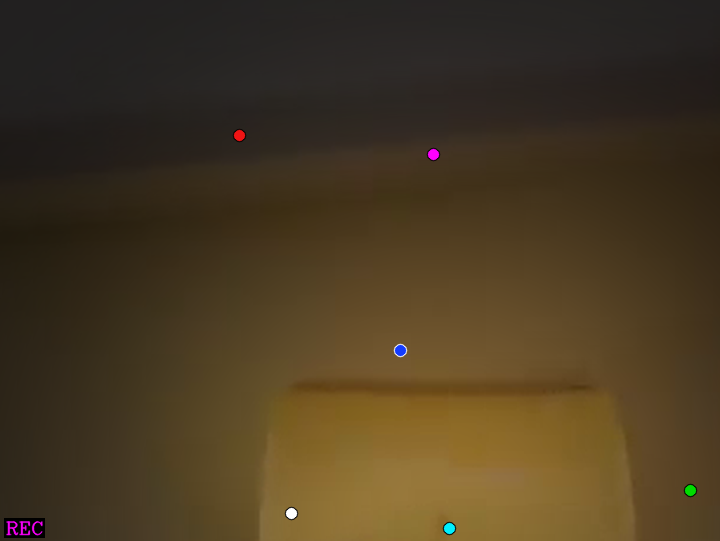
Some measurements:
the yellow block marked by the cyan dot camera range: 0.076 m
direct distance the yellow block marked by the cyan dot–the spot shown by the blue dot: 0.017 m
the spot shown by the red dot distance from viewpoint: 0.081 m
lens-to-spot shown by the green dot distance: 0.091 m
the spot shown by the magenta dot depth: 0.079 m
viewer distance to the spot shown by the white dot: 0.077 m
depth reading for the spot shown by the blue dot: 0.085 m
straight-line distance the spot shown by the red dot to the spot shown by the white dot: 0.032 m
